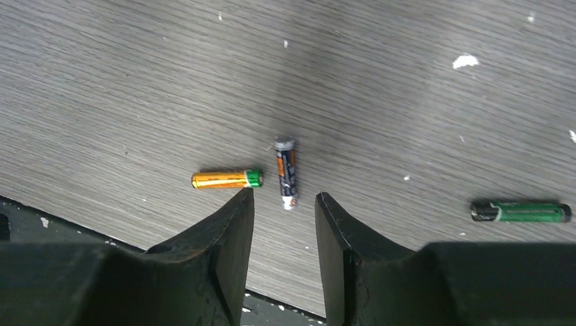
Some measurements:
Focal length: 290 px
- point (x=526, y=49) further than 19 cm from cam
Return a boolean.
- false
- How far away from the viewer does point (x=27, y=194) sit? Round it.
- roughly 22 cm
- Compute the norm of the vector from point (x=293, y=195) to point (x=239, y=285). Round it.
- roughly 7 cm
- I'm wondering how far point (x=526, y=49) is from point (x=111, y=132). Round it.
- roughly 22 cm
